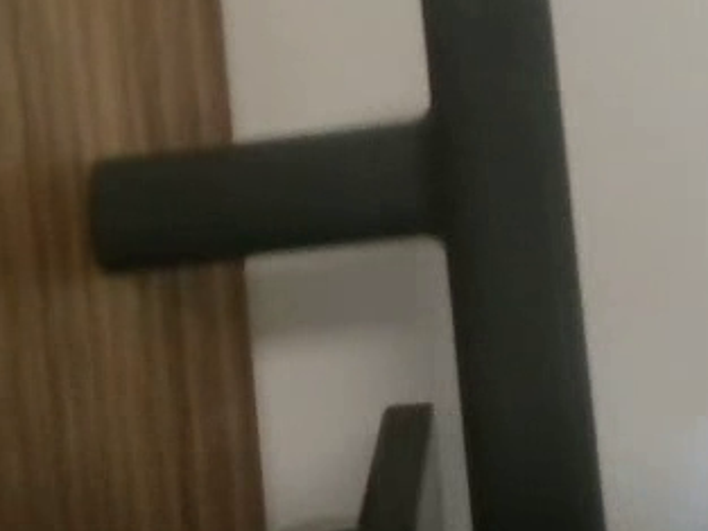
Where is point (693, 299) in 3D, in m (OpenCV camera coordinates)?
(0.054, 0.006, 0.215)

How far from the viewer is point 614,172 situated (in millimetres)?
218

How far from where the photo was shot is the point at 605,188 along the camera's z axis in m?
0.219

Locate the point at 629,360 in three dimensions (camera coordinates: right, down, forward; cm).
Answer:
(4.4, 1.5, 21.8)

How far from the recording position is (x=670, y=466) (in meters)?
0.216

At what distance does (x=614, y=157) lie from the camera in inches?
8.59

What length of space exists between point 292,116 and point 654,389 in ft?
0.244

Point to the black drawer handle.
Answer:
(494, 270)

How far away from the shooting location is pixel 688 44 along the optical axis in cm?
21.5

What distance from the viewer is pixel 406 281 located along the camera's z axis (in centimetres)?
22.3

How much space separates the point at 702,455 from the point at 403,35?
0.275 ft

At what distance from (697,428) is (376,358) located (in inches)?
2.08

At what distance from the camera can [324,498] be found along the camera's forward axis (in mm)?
227

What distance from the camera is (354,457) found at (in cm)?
22.5
